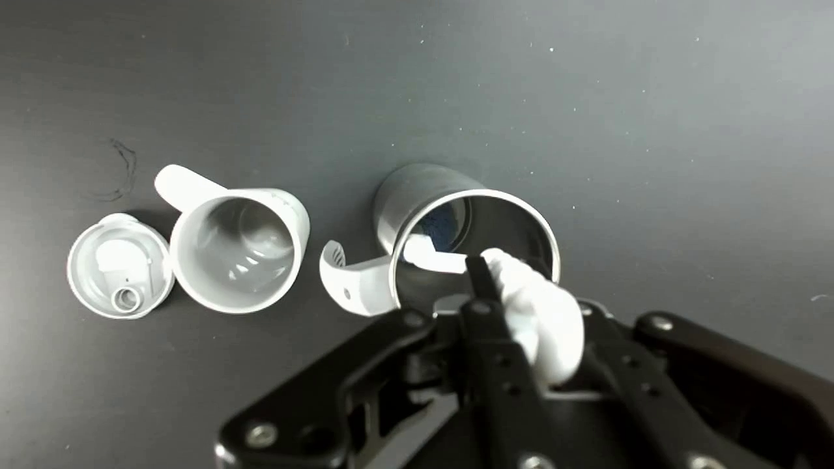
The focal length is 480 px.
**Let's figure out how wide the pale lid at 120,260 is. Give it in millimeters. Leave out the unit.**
89

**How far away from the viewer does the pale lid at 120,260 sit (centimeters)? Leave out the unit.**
42.3

